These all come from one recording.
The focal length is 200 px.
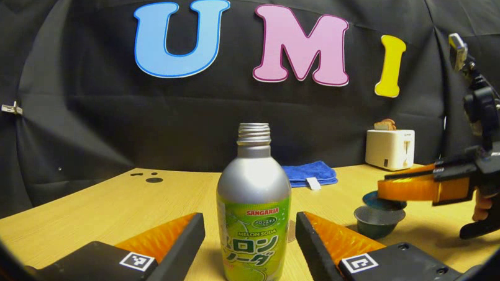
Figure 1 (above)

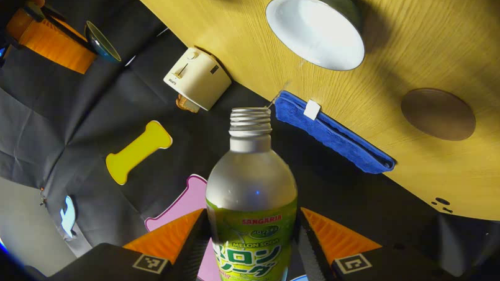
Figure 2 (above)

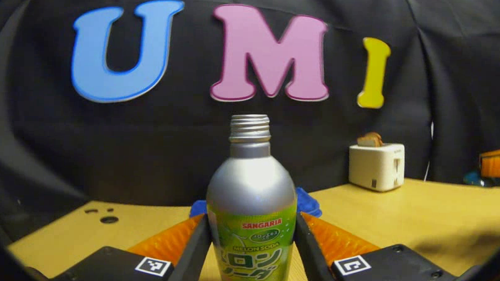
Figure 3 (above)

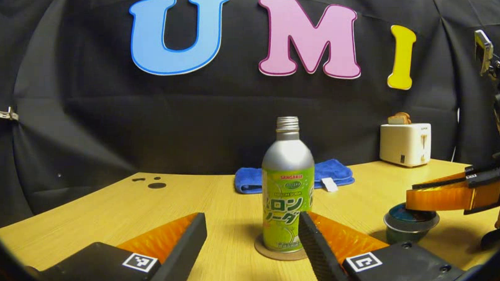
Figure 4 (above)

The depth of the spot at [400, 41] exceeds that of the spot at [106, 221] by 0.233 m.
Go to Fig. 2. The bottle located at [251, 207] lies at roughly 0.101 m from the camera.
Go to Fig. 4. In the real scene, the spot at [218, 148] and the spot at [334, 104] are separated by 0.344 m, point to point.
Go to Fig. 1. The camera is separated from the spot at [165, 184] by 0.448 m.
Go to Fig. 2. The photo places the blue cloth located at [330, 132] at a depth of 0.353 m.
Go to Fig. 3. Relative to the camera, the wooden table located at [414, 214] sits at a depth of 0.282 m.
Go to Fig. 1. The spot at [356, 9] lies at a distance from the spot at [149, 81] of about 0.713 m.
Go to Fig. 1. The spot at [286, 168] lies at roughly 0.549 m from the camera.
